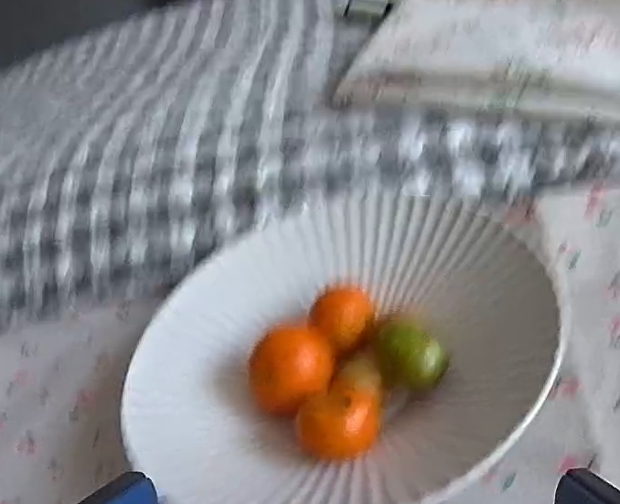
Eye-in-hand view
Operator: How far is pixel [527, 252] from me, looking through this camera?
Robot: 31.4 centimetres
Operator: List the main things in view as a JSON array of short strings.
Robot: ["white ribbed bowl", "orange fruits", "green fruit", "grey and white checked cloth", "pale printed fabric", "gripper tips"]
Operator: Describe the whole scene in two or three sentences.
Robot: A white ribbed bowl holds several orange fruits and a green one. It sits on pale fabric with a small red and green print, next to a grey and white checked cloth. Another piece of pale printed fabric lies at the top right, and the tips of a gripper show at the bottom corners.
Operator: Looking at this photo, would you say pixel [232, 0] is nearer to the camera than the green fruit at [411, 355]? (yes/no)
Robot: no
Operator: By how much does the camera's distance to pixel [434, 83] exceed its distance to the white ribbed plate at [210, 414]?
Robot: 9.6 centimetres
